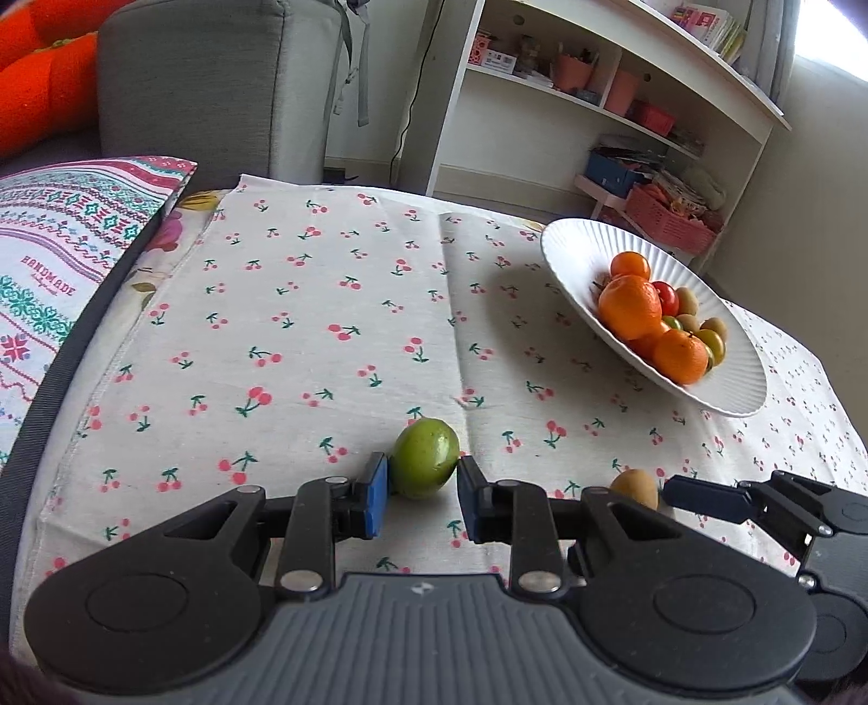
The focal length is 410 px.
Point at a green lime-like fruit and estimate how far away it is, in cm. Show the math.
Location: (423, 459)
Edge pixels: (410, 498), (437, 419)
Size in the image = √((437 − 410)² + (498 − 419)²) = 83 px
Real size ≈ 3.2 cm
Distance from the camera = focal length × real size ÷ size in the image = 410 × 3.2 ÷ 83 = 15.8 cm
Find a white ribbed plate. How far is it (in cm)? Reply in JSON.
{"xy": [580, 250], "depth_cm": 29.3}
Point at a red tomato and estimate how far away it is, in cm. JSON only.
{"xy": [667, 294], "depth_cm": 26.9}
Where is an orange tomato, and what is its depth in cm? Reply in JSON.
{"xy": [625, 263], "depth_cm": 27.9}
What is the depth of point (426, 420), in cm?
15.8
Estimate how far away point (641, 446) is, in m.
0.213
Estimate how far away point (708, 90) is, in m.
0.634
